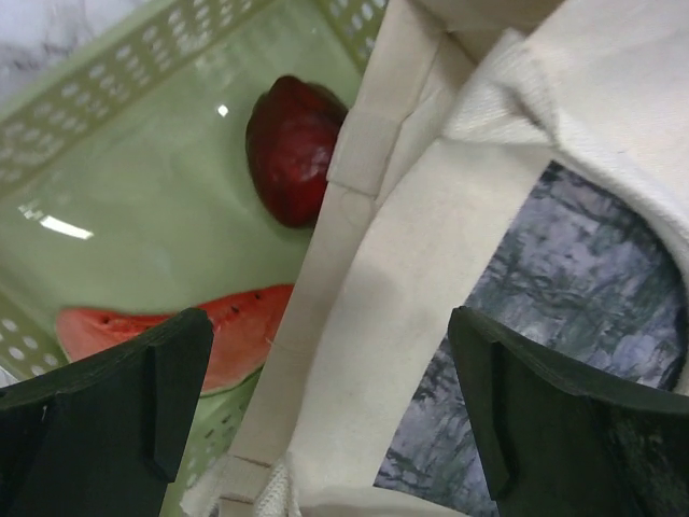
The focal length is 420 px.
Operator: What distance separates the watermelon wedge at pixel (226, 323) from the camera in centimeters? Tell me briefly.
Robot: Around 28 centimeters.
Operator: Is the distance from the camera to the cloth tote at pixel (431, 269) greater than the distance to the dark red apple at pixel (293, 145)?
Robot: no
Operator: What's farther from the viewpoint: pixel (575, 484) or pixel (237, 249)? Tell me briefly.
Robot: Farther: pixel (237, 249)
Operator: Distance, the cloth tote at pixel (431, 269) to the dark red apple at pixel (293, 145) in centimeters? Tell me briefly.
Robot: Straight line: 10 centimeters.
